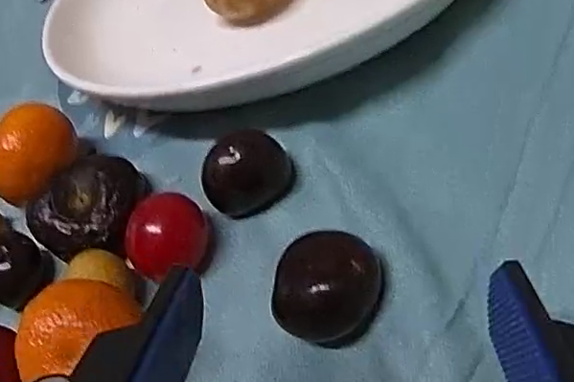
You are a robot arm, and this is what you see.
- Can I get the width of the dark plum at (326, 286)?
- roughly 3.0 centimetres
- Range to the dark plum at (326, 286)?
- roughly 15.1 centimetres
